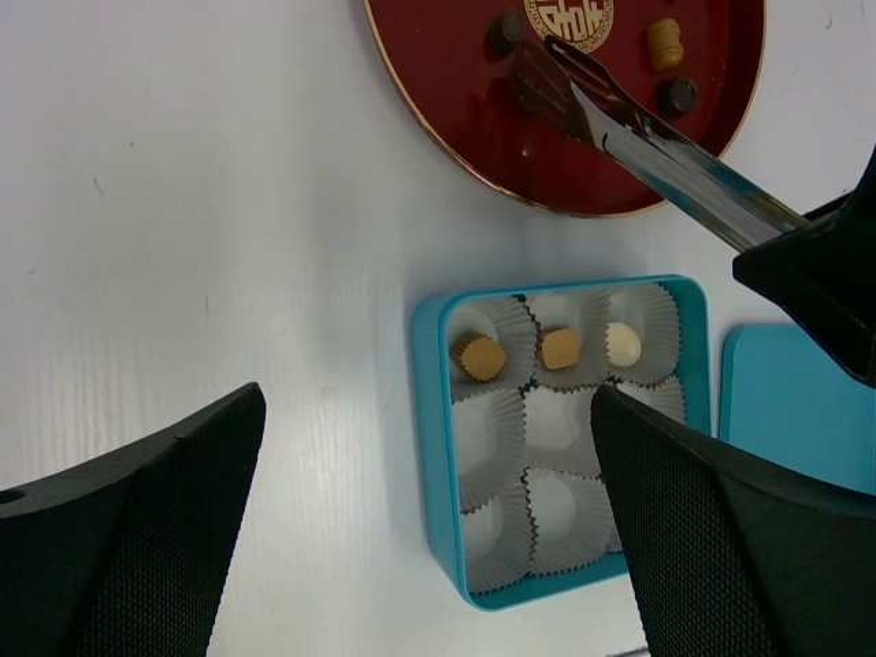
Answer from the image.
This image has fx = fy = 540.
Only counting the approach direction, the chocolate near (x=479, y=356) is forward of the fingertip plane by 11.9 cm.
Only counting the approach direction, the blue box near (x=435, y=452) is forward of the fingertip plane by 6.5 cm.
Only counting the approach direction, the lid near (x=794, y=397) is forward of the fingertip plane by 15.8 cm.
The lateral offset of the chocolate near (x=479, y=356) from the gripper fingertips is 2.9 cm right.
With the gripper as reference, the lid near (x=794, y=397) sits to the right.
